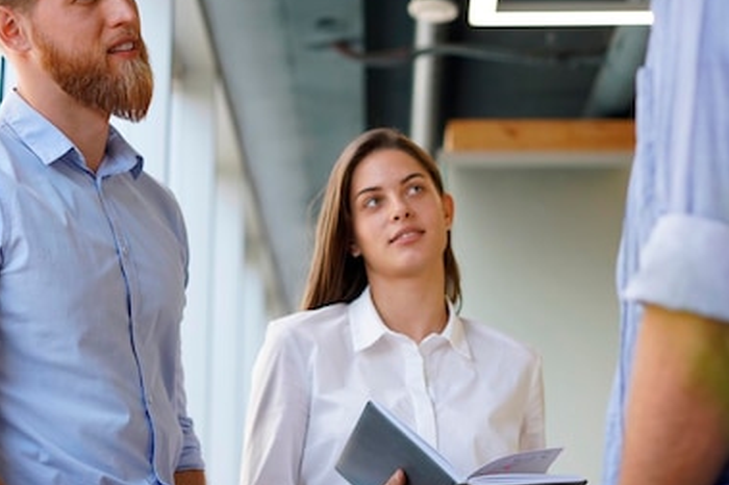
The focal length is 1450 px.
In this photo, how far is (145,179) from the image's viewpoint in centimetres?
241

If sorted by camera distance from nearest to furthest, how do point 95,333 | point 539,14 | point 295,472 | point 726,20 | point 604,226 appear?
point 726,20
point 95,333
point 295,472
point 539,14
point 604,226

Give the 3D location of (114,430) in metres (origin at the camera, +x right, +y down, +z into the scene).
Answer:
(-0.35, 0.26, 2.02)

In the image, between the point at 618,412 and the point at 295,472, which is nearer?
the point at 618,412

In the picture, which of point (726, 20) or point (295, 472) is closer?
point (726, 20)

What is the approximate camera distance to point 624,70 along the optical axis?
721 centimetres

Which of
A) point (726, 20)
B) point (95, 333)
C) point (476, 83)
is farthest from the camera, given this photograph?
point (476, 83)

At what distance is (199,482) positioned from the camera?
2.44 meters

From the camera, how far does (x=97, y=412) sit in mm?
2012

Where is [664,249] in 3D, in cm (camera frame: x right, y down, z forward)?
(25, 1, 119)

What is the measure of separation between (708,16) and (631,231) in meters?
0.22

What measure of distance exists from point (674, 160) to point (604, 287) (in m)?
5.35

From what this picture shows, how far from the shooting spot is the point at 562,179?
671 cm

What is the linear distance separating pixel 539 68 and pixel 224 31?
2480mm

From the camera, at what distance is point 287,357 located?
2710 mm

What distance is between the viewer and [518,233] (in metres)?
6.64

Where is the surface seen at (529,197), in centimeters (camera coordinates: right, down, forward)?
(76, -21, 668)

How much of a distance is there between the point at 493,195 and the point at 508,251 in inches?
10.6

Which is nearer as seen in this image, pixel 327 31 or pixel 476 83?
pixel 327 31

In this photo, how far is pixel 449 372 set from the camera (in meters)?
2.78

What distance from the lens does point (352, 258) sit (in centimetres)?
304

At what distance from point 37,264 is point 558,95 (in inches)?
301

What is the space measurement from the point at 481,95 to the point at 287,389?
6803 mm
